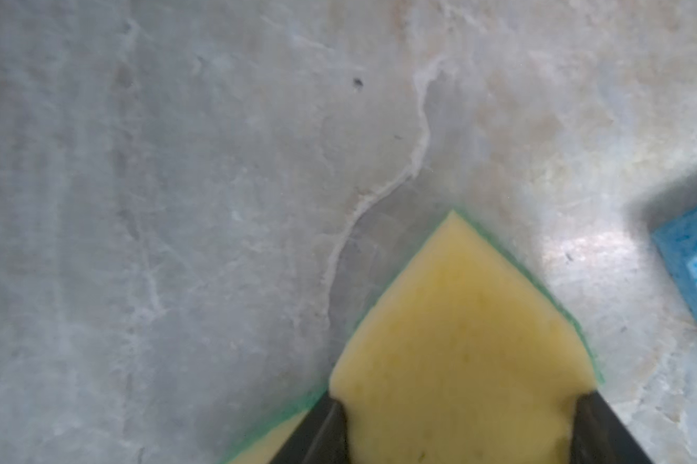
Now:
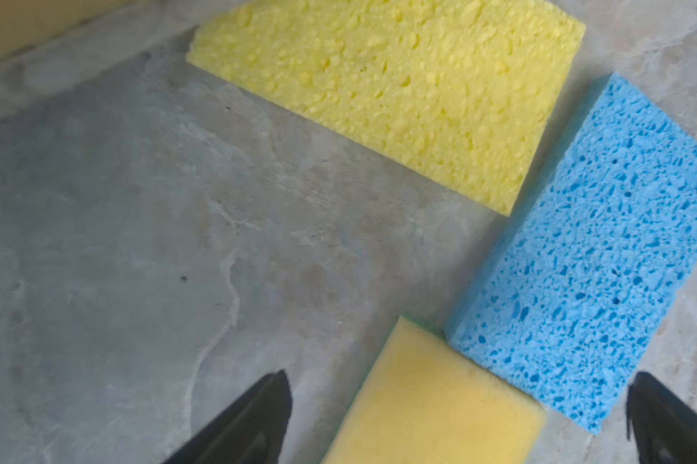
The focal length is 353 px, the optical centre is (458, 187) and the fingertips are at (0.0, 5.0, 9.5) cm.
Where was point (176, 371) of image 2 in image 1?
[324, 219]
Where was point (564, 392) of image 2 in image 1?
out of view
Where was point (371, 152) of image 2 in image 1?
out of view
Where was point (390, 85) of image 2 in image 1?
out of view
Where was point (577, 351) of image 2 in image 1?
out of view
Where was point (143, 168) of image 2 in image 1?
out of view
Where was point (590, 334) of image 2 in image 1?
out of view
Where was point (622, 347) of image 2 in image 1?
out of view
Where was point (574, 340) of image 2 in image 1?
out of view
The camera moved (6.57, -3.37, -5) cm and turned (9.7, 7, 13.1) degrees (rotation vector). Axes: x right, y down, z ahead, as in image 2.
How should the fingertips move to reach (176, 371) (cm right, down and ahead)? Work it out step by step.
Match in image 1: (324, 219)
Lens distortion: small
Corrected for the turn = (324, 219) rotated by (-9.7, -7, -13.1) degrees = (285, 322)
Shift in x = 285 - 176 = 109 px
Pixels from centre = 285 - 458 = -173 px
Depth = (focal length × move right - pixels from centre × move ahead) / shift = (353 × 6.57 - (-173) × (-5)) / 109 = (2319.21 - 865) / 109 = 1454.21 / 109 = 13.3 cm
Right of the camera ≈ -10.6 cm
Down from the camera ≈ 6.6 cm
From the fingertips = (right, down, depth) - fingertips = (-10.6, 6.6, 13.3) - (0.0, 5.0, 9.5) = (-10.6, 1.6, 3.8) cm
Between the fingers? no
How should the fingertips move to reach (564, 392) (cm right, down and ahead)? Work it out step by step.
Match in image 1: out of view, so can't triangulate
Depth by eye ≈ 14.9 cm
Right of the camera ≈ 4.5 cm
Down from the camera ≈ 8.1 cm
From the fingertips = (right, down, depth) - fingertips = (4.5, 8.1, 14.9) - (0.0, 5.0, 9.5) = (4.5, 3.1, 5.4) cm
Between the fingers? no
